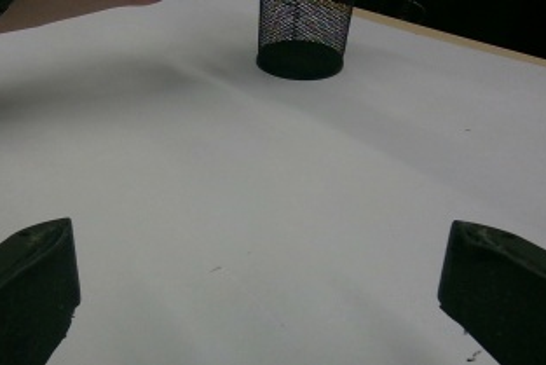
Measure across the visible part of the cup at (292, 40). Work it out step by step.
True span ≈ 7.6 cm
Opposite edges: (259, 40), (346, 40)
Span in the image = 346 - 259 = 87 px
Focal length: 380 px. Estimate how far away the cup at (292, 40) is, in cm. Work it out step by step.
Distance = focal length × true span / span in the image = 380 × 7.6 / 87 = 33.2 cm
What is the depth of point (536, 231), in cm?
20.2
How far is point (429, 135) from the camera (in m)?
0.27
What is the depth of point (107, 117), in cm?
29.5
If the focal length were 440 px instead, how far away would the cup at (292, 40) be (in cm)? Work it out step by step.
Distance = focal length × true span / span in the image = 440 × 7.6 / 87 = 38.4 cm
